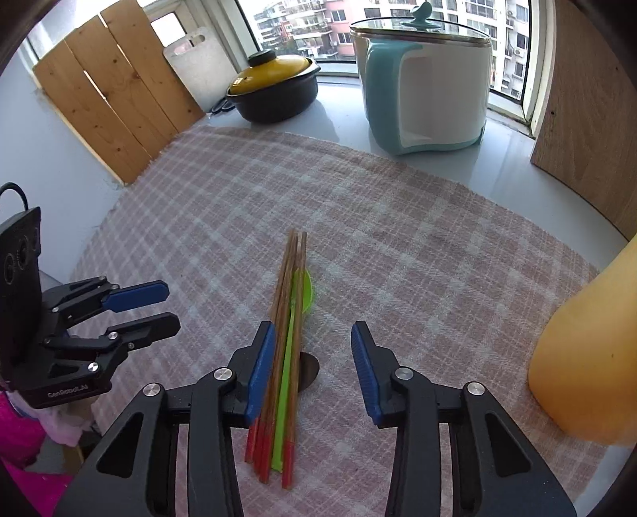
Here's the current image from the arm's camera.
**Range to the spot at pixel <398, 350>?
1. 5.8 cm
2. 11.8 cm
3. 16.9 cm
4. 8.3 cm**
3

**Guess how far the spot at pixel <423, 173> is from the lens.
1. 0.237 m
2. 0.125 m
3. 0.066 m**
1

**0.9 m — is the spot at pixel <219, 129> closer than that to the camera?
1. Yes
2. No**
1

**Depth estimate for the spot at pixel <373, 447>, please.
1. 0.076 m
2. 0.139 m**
2

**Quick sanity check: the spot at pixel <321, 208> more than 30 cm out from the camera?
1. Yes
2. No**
2

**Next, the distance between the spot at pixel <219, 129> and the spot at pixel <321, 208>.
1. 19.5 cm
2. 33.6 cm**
2

